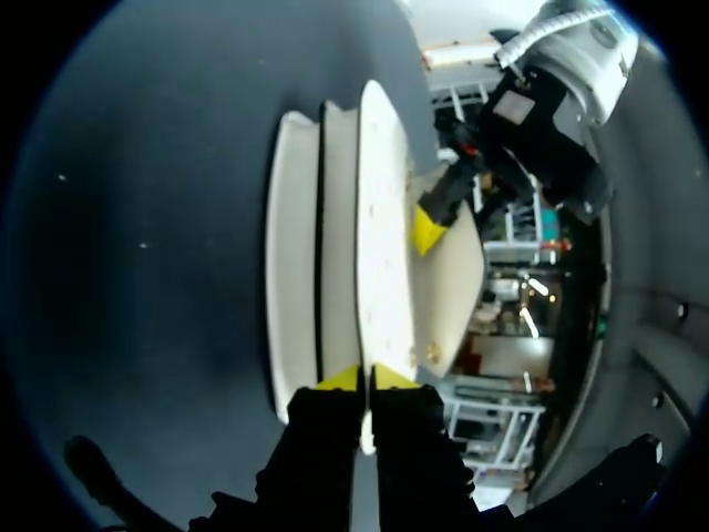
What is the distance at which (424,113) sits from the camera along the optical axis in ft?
1.348

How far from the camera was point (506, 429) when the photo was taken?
248.8cm

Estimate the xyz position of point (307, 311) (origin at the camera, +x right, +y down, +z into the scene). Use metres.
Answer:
(-0.029, 0.018, 0.115)

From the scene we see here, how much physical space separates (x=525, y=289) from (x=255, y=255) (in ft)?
12.673

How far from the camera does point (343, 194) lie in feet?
0.321

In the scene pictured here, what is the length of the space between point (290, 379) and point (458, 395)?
3.506m

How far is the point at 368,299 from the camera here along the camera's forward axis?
100mm

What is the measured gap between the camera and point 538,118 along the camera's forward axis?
100 millimetres

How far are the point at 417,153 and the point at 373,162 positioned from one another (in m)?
0.296

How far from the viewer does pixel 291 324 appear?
11.7cm

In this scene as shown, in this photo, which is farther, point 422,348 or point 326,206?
point 422,348

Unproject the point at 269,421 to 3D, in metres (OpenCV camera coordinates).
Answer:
(-0.059, 0.090, 0.116)

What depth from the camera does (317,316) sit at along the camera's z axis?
0.366 ft

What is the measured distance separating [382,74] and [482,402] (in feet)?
11.628

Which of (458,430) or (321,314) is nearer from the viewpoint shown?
(321,314)

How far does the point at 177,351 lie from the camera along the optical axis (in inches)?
2.94

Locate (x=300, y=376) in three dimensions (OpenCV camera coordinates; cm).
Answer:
(-3.7, 5.7, 12.1)

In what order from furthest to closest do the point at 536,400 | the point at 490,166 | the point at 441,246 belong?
the point at 536,400, the point at 441,246, the point at 490,166

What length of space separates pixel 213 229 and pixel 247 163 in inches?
1.61

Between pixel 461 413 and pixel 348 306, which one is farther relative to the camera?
pixel 461 413

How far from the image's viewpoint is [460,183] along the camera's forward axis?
0.152 metres

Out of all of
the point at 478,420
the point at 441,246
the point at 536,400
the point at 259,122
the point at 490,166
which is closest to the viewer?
the point at 259,122

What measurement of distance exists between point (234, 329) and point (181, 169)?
8.2cm
